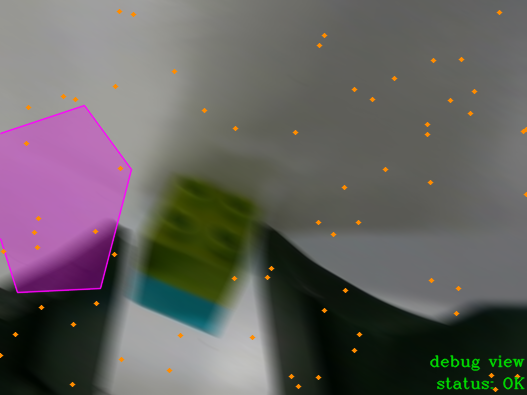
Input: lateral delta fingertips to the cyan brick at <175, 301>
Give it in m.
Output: left: 0.005 metres
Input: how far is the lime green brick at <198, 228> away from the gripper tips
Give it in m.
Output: approx. 0.018 metres
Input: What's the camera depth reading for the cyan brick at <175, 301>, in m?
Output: approx. 0.141 metres
